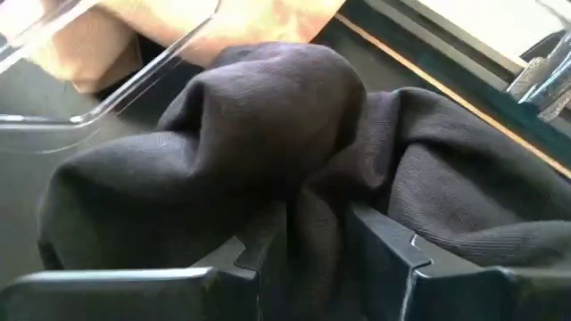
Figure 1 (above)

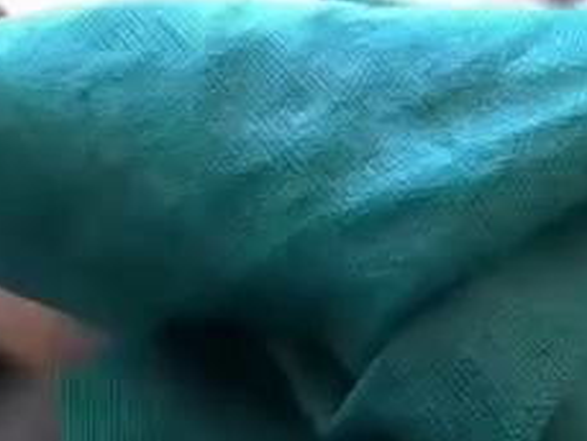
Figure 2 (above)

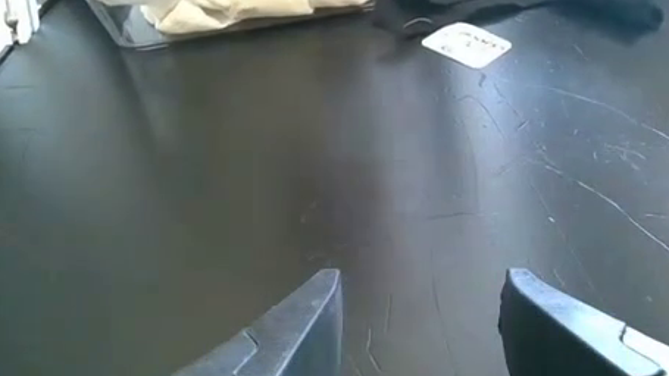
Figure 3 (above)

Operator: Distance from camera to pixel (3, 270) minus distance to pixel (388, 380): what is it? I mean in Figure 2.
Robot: 3.9 centimetres.
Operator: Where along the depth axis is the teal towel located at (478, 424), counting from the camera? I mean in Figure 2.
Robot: 8.7 centimetres.
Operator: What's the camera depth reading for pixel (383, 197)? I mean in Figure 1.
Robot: 10.4 centimetres.
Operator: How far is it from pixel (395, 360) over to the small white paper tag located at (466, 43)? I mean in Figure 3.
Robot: 21.6 centimetres.
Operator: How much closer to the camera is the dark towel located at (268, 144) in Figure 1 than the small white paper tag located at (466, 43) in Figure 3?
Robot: 21.3 centimetres.
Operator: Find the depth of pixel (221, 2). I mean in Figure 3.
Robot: 33.7 centimetres.
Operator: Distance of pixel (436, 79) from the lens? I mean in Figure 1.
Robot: 16.2 centimetres.
